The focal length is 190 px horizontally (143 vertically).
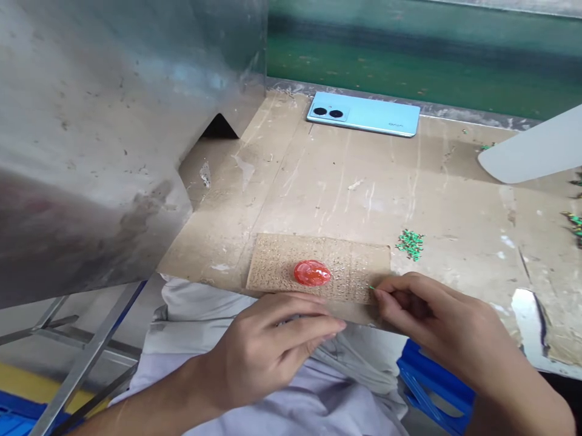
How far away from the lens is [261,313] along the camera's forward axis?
0.166 metres

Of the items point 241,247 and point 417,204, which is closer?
point 241,247

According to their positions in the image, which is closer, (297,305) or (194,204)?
(297,305)

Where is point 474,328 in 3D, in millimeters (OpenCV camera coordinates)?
(137, 110, 162)

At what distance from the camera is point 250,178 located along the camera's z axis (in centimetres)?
25.8

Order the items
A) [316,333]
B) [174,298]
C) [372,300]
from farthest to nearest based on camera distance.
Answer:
[174,298] > [372,300] > [316,333]

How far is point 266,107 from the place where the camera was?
30.2 centimetres

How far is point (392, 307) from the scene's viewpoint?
20.0 cm

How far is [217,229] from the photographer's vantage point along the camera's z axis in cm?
22.9

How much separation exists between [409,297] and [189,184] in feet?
1.036

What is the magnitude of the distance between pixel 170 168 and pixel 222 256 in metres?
0.138

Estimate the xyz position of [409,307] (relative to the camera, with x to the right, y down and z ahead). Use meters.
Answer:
(0.120, 0.123, 0.213)

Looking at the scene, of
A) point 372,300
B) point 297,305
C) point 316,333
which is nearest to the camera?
point 316,333

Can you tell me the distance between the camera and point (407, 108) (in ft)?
1.047

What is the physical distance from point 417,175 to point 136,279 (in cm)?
39.1

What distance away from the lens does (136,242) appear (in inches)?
6.09

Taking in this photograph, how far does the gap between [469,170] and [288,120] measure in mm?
276

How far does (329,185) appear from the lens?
0.888 ft

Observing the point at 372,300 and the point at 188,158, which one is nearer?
the point at 372,300

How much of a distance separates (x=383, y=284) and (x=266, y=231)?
14.9 cm

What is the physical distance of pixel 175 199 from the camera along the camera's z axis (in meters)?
0.182

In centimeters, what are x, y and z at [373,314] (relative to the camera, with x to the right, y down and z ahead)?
(8.8, 14.1, 22.1)

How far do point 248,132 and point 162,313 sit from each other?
43.2 cm
